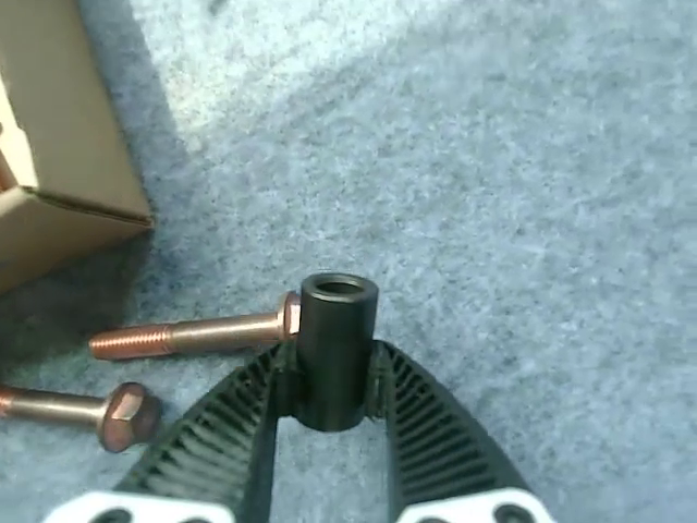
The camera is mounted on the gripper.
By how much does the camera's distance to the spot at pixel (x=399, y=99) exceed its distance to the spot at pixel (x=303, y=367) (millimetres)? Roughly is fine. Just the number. 36
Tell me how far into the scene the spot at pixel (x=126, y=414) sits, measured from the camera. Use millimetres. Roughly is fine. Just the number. 144
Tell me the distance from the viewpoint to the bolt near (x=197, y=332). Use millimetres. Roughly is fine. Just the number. 147
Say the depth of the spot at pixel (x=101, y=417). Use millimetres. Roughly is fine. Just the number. 144
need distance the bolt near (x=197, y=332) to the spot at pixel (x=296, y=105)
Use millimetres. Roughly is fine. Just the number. 77
